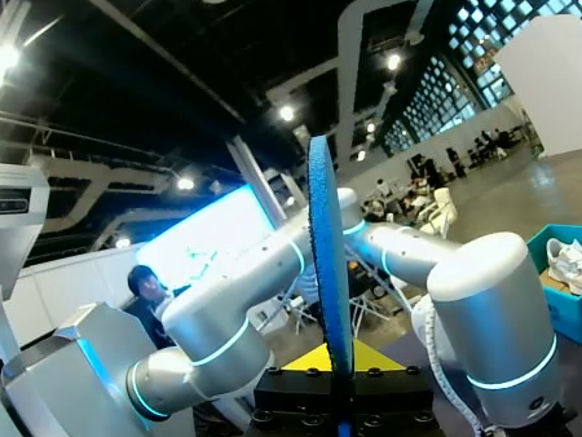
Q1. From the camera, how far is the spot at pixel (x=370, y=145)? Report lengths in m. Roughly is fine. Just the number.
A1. 6.8

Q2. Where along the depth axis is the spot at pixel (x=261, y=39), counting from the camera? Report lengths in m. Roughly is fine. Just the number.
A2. 4.2

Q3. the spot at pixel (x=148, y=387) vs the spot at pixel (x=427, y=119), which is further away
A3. spot at pixel (x=427, y=119)

